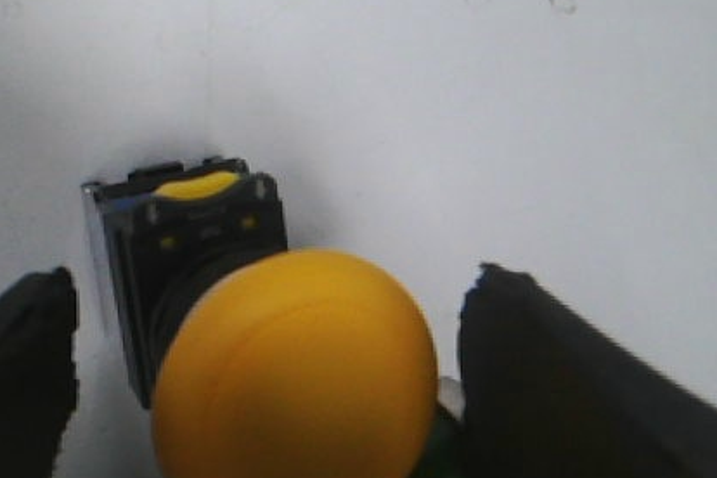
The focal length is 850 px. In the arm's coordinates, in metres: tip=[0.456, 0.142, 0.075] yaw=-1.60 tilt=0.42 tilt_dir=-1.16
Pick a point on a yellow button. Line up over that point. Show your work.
Yellow button: pixel (295, 397)
Spot straight below the gripper: (271, 379)
Gap right in the picture ≈ -0.002 m
Gap up in the picture ≈ 0.003 m
Picture right, in the arm's axes = (cos(yaw), sin(yaw)) = (cos(-1.60), sin(-1.60)) = (-0.029, -1.000)
Picture up, in the arm's axes = (-sin(yaw), cos(yaw)) = (1.000, -0.029)
Move = gap right × picture right + gap up × picture up = -0.002 × (-0.029, -1.000) + 0.003 × (1.000, -0.029) = (0.003, 0.002) m
Goal = tip + move = (0.456, 0.142) + (0.003, 0.002) = (0.459, 0.144) m
Distance to move = √(0.003² + 0.002²) = 0.004 m
Lined up to begin with (within 0.02 m)? 0.004 < 0.02, so yes
